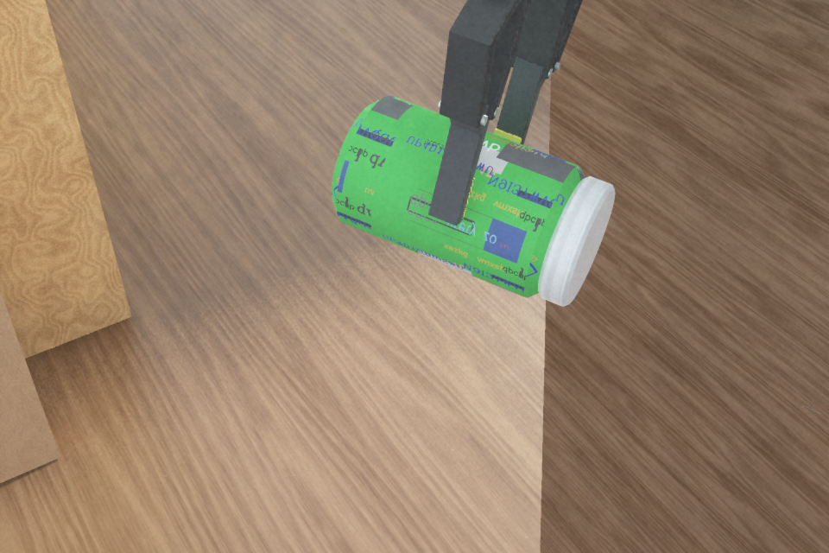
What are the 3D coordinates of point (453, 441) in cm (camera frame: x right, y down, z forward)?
(5.6, 23.5, 168.6)

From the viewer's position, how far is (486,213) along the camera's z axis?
0.548 metres

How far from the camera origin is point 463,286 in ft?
6.397

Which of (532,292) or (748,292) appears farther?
(748,292)

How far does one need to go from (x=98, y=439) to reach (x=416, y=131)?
1.287 m

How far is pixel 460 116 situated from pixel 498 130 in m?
0.102

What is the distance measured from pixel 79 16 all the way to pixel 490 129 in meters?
1.102

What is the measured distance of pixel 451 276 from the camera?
197.2 centimetres

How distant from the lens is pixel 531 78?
1.930 ft

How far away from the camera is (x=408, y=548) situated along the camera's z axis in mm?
1545

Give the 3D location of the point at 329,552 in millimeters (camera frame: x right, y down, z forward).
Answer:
(-112, 362, 1546)

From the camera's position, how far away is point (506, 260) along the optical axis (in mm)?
552

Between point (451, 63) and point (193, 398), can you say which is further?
point (193, 398)

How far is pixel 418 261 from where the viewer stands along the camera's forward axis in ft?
6.585

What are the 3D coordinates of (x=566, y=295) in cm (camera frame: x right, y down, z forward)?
(7.1, 0.9, 55.5)

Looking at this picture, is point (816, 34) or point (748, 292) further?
point (748, 292)

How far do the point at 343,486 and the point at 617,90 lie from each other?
965mm

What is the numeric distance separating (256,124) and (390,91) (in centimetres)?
28.9

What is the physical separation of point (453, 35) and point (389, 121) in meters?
0.098

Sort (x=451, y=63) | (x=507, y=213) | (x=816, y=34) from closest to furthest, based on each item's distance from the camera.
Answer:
(x=451, y=63), (x=507, y=213), (x=816, y=34)

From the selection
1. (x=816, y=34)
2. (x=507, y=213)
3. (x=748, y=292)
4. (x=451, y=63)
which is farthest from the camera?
(x=748, y=292)

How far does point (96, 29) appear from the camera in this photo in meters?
2.733

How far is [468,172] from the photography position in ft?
1.742
